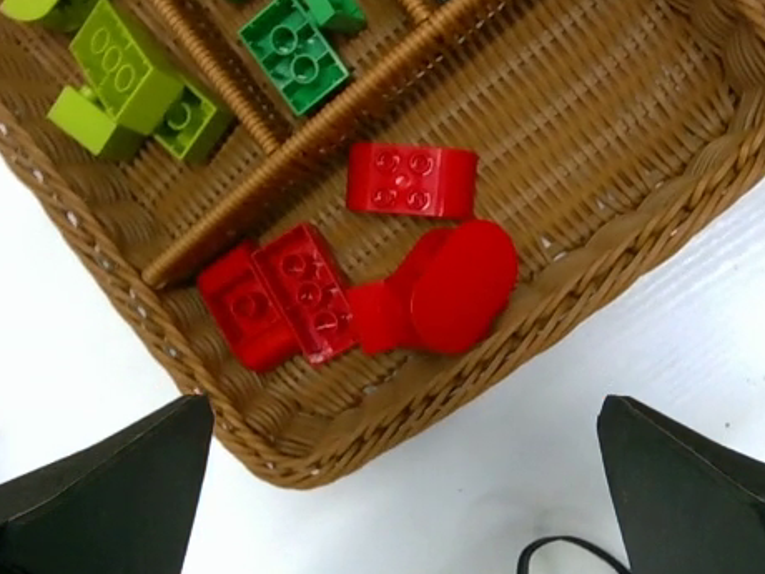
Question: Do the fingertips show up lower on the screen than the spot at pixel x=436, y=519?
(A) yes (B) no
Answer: (B) no

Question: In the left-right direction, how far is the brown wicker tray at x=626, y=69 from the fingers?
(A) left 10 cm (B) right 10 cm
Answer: (B) right 10 cm

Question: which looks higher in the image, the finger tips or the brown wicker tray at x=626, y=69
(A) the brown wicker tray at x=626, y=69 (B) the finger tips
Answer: (A) the brown wicker tray at x=626, y=69

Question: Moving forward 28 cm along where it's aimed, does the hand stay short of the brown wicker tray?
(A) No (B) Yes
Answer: (A) No

